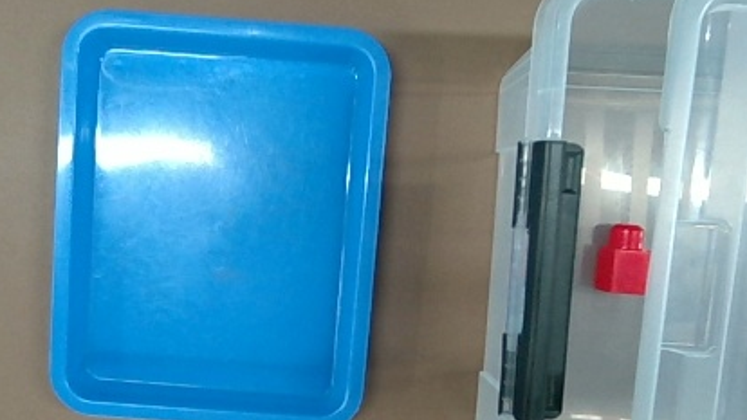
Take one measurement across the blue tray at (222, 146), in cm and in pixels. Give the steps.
Physical size ~ 26.2 cm
Edges: (56, 210), (376, 233)
Apparent size = sqrt((376 - 56)**2 + (233 - 210)**2) = 321 px
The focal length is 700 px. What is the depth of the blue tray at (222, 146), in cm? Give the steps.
Distance = focal length * physical size / apparent size = 700 * 26.2 / 321 = 57.1 cm
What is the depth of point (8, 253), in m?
0.600
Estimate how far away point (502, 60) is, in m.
0.587
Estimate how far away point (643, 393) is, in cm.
45.6
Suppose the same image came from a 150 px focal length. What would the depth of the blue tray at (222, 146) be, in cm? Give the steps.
Distance = focal length * physical size / apparent size = 150 * 26.2 / 321 = 12.2 cm
